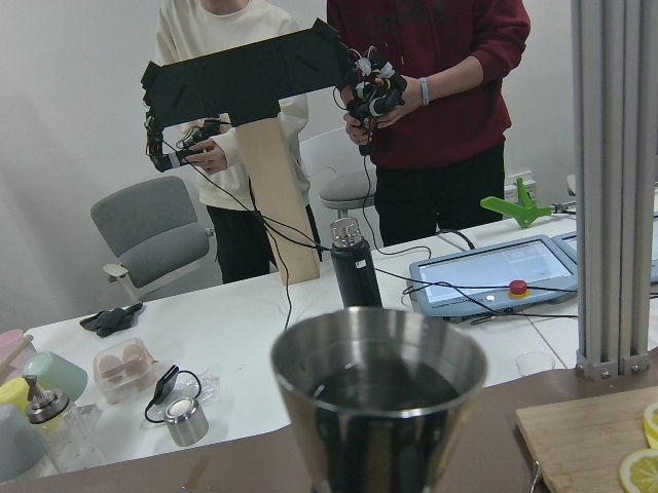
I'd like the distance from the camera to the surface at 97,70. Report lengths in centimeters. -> 215.0 cm.
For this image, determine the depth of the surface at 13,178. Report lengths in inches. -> 90.0 in.
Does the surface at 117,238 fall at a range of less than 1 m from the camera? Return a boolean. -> False
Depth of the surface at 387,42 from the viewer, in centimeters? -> 131.5 cm.
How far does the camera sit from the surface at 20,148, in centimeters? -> 224.0 cm.
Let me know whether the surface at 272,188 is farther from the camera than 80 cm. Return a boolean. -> True
